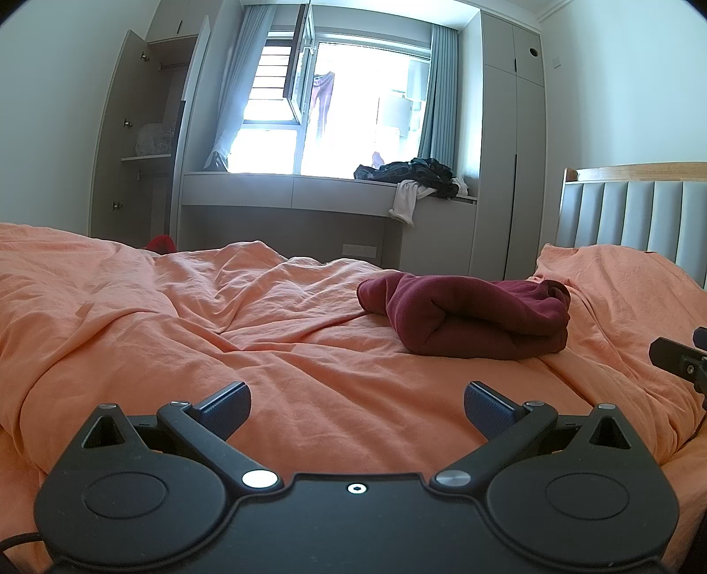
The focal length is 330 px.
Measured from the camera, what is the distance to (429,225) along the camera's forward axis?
6.231ft

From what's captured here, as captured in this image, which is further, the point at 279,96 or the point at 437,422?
the point at 279,96

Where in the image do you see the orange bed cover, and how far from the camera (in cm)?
(220, 318), 46.3 cm

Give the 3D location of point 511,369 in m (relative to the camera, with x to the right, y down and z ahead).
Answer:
(0.138, 0.056, 0.273)

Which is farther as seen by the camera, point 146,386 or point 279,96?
point 279,96

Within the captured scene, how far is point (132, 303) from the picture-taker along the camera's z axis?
1.072 feet

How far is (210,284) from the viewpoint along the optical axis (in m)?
0.604

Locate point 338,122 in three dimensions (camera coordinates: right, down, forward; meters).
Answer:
(-0.158, -1.520, 2.444)

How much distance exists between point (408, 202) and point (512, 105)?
110.7cm

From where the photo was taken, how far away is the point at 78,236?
0.601 meters

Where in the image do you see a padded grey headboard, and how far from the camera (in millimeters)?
[632, 217], 993 millimeters

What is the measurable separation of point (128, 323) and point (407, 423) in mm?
237

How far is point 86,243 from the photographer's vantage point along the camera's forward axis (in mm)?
594

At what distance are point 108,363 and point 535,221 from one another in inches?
92.71

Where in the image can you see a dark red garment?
(473, 316)

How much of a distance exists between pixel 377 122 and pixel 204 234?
1.652 m

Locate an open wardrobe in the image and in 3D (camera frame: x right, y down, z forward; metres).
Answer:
[146,141], at (-1.389, -1.086, 1.650)

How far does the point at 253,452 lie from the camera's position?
0.544 ft

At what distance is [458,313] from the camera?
28.1 cm

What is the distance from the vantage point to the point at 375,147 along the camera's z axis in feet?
8.194

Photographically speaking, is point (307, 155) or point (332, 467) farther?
point (307, 155)

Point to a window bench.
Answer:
[309,194]
